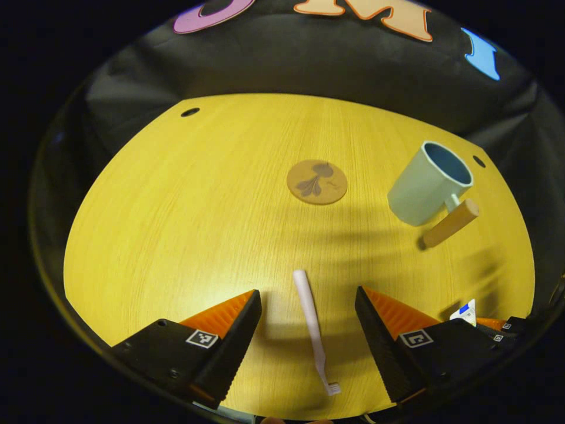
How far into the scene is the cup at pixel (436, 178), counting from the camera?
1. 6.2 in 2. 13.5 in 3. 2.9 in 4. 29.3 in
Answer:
1.
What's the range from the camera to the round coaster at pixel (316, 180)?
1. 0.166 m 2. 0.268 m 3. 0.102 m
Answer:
2.
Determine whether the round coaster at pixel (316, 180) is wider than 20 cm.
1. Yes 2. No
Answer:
2.
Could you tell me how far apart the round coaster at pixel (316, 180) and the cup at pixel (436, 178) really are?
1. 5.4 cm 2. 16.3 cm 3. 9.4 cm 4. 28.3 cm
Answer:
2.
